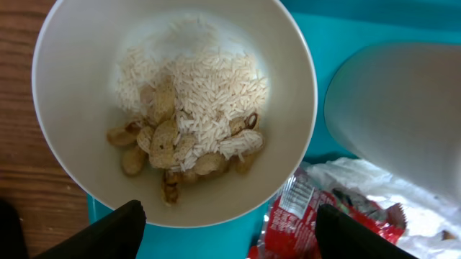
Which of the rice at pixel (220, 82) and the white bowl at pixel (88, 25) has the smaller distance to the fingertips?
The rice
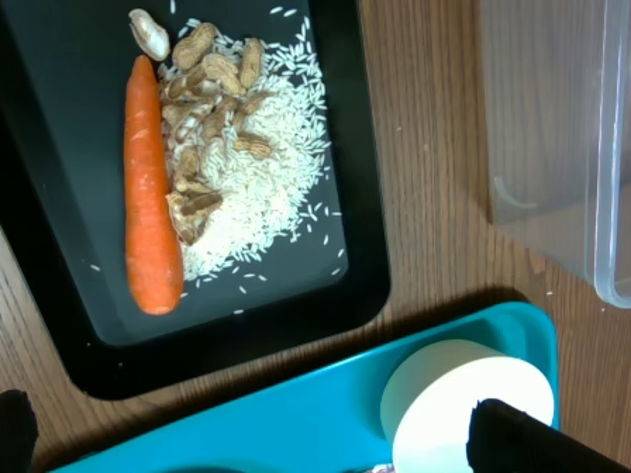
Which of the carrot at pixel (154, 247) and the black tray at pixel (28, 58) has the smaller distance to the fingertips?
The carrot
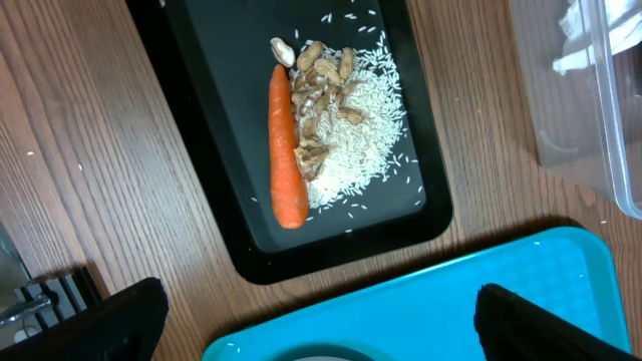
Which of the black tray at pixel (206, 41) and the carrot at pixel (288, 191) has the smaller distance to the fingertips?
The carrot
